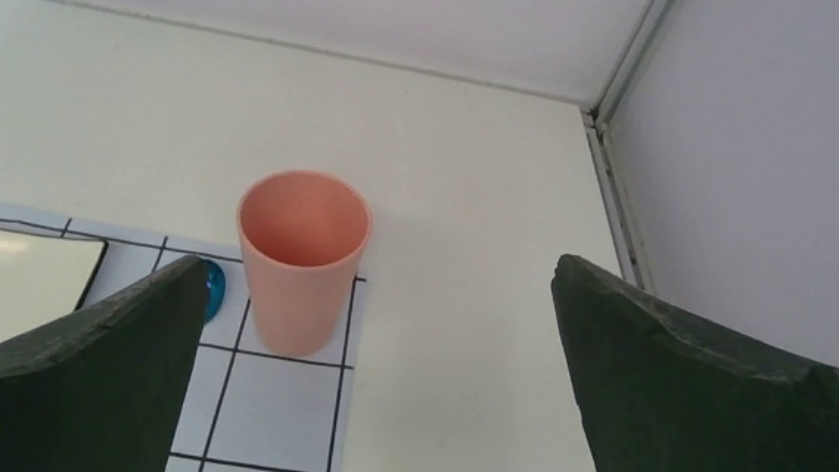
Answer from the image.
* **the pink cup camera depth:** 16.6 in.
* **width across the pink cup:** 3.1 in.
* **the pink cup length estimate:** 5.2 in.
